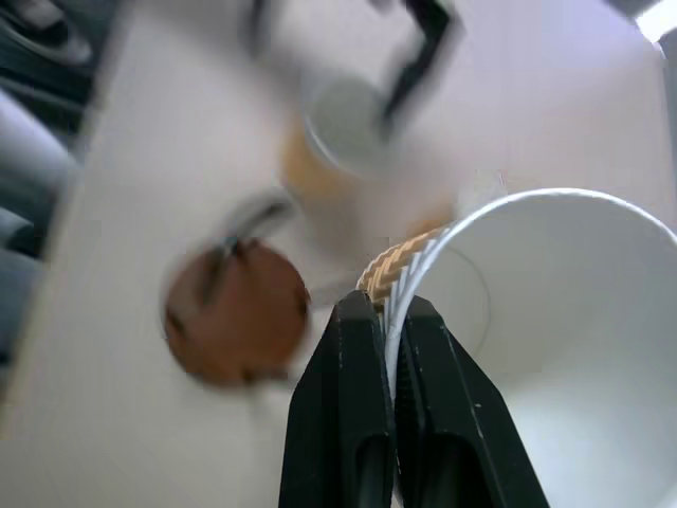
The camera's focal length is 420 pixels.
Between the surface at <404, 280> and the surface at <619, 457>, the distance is 79 mm.
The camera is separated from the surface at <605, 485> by 100 mm.
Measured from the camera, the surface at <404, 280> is 75 mm away.
